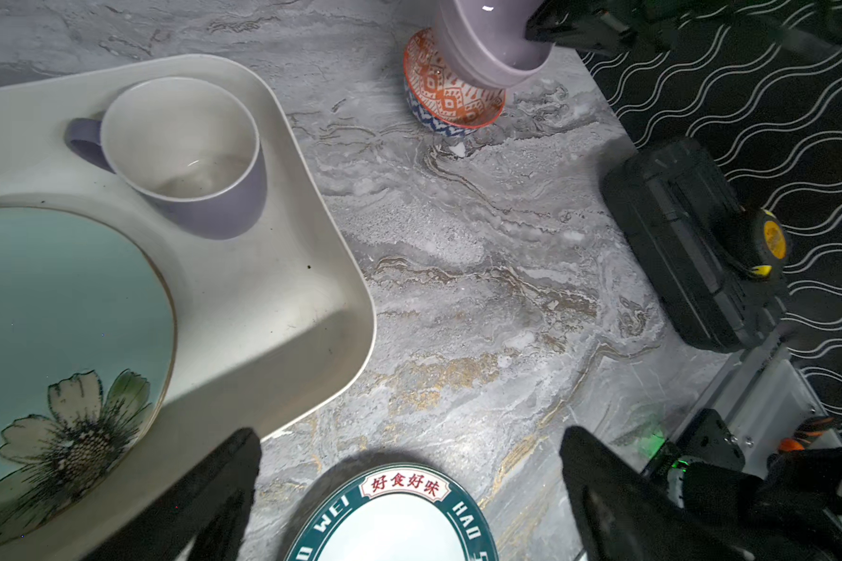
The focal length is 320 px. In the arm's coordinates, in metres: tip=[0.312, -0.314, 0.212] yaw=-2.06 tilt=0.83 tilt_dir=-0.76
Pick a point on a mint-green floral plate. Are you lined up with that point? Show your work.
Mint-green floral plate: at (54, 303)
Spot straight below the gripper: (346, 407)
Offset right in the image ~ -0.214 m
Offset up in the image ~ 0.070 m
Image right, in the arm's axes = (cos(yaw), sin(yaw)) = (cos(-2.06), sin(-2.06)) = (-0.470, -0.883)
Image up, in the arm's axes = (-sin(yaw), cos(yaw)) = (0.883, -0.470)
Move = offset right * image right + offset up * image up = -0.214 * (-0.470, -0.883) + 0.070 * (0.883, -0.470) = (0.162, 0.156) m
Goal = tip + move = (0.312, -0.314) + (0.162, 0.156) = (0.474, -0.158) m
Length of the move = sqrt(0.162**2 + 0.156**2) = 0.225 m
Lined up (within 0.02 m)? 0.225 >= 0.02, so no
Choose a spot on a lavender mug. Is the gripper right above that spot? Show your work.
Lavender mug: at (187, 147)
Spot straight below the gripper: (346, 407)
Offset right in the image ~ -0.144 m
Offset up in the image ~ 0.190 m
Image right, in the arm's axes = (cos(yaw), sin(yaw)) = (cos(-2.06), sin(-2.06)) = (-0.470, -0.883)
Image up, in the arm's axes = (-sin(yaw), cos(yaw)) = (0.883, -0.470)
Move = offset right * image right + offset up * image up = -0.144 * (-0.470, -0.883) + 0.190 * (0.883, -0.470) = (0.235, 0.038) m
Goal = tip + move = (0.312, -0.314) + (0.235, 0.038) = (0.547, -0.276) m
Length of the move = sqrt(0.235**2 + 0.038**2) = 0.238 m
Lined up (within 0.02 m)? 0.238 >= 0.02, so no
